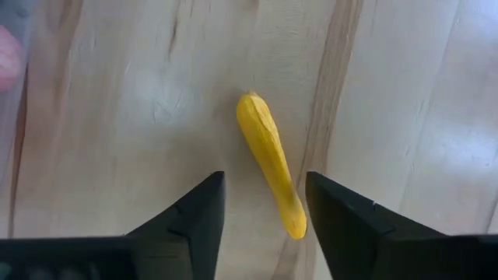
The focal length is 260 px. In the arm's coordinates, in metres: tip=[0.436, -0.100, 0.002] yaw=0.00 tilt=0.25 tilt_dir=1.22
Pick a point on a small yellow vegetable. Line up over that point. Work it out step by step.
Small yellow vegetable: at (270, 162)
Spot straight below the gripper: (273, 182)
Error right in the picture ≈ -0.001 m
Error up in the picture ≈ 0.009 m
Picture right, in the arm's axes = (cos(yaw), sin(yaw)) = (cos(0.00), sin(0.00)) = (1.000, 0.000)
Picture up, in the arm's axes = (-sin(yaw), cos(yaw)) = (0.000, 1.000)
Move = error right × picture right + error up × picture up = -0.001 × (1.000, 0.000) + 0.009 × (0.000, 1.000) = (-0.001, 0.009) m
Target = tip + move = (0.436, -0.100) + (-0.001, 0.009) = (0.435, -0.091) m
Length of the move = √((-0.001)² + 0.009²) = 0.009 m
Already lined up (within 0.02 m)? 0.009 < 0.02, so yes
